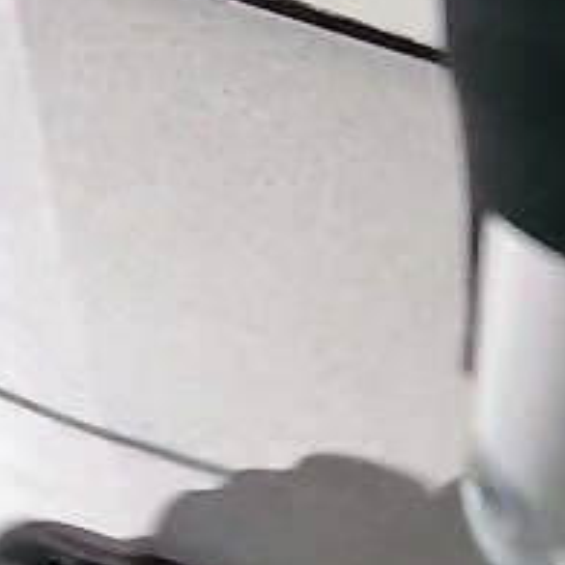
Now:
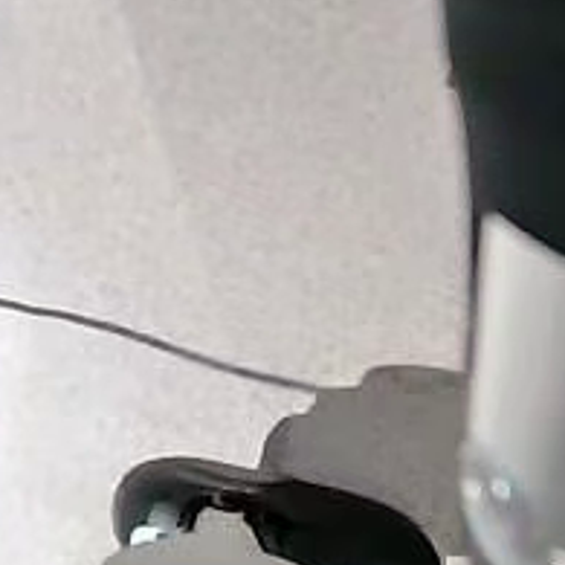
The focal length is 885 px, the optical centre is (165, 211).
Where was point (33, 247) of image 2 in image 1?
out of view
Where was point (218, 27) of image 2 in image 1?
[121, 106]
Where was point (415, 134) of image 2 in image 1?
[298, 221]
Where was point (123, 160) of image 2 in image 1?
[16, 225]
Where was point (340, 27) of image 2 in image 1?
[236, 115]
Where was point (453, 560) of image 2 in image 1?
out of view
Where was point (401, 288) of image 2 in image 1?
[272, 368]
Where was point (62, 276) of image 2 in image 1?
out of view
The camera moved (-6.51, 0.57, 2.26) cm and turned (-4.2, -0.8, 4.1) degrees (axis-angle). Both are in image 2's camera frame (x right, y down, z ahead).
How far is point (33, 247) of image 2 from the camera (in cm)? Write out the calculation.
In image 1: out of view, so can't triangulate
Depth ≈ 55.6 cm
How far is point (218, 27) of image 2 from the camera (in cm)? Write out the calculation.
In image 1: (121, 106)
Lens distortion: small
Without the rotation = (121, 106) rotated by (4.2, 0.8, -4.1) degrees = (123, 43)
Shift in x = 123 − 218 = -95 px
Pixels from centre = 123 − 165 = -42 px
Depth = (focal length × move right − pixels from centre × move ahead) ÷ shift = (885 × (-6.51) − (-42) × 2.26) ÷ (-95) = (-5761.35 − (-94.92)) ÷ (-95) = -5666.43 ÷ (-95) = 59.6 cm
